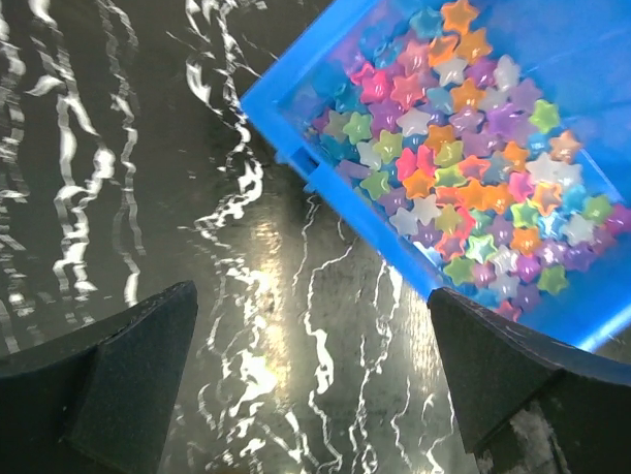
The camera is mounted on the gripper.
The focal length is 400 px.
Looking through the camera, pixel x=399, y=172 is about 266 mm away.
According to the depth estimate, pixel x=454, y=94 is 257 mm from the camera.
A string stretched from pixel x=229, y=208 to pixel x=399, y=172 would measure 120 mm.
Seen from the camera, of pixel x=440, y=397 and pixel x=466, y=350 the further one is pixel x=440, y=397.
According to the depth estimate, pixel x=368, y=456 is 321 mm from the camera.
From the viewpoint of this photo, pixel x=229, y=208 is 288 mm away.
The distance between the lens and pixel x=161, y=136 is 281 mm.
